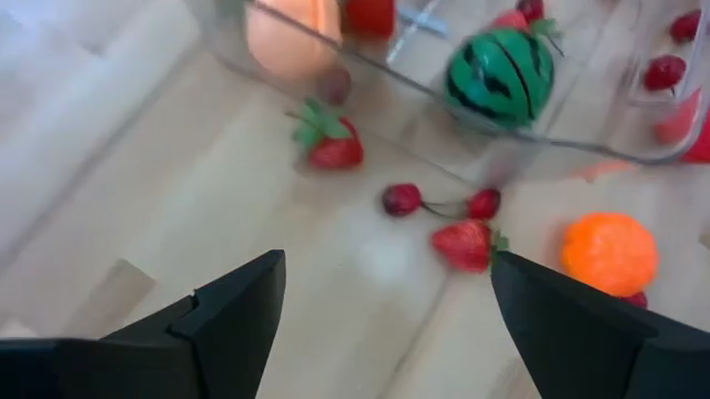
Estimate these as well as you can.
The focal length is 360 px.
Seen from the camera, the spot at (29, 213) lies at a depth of 19.3 cm.
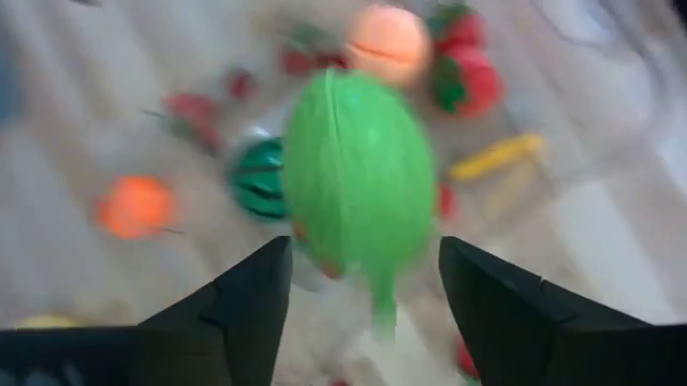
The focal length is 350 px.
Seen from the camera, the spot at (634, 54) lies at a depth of 24.8 cm.
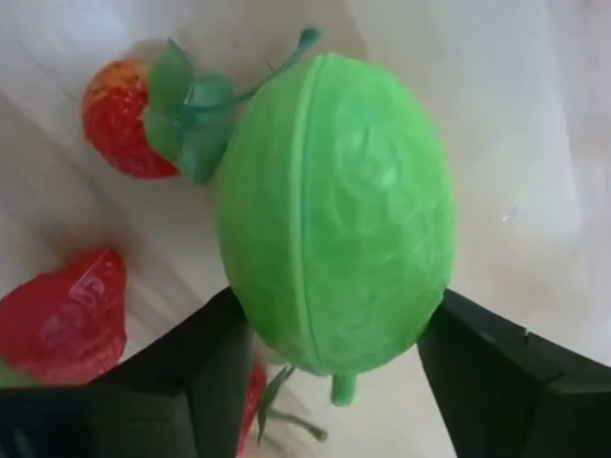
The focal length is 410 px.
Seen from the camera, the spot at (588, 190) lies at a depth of 13.2 cm.
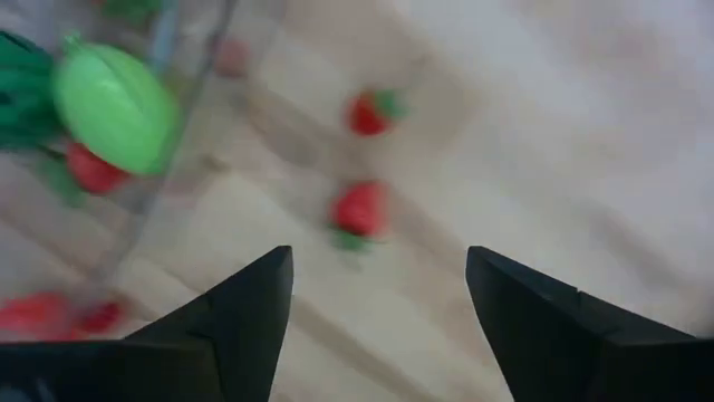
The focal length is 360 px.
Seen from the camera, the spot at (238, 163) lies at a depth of 22.8 cm.
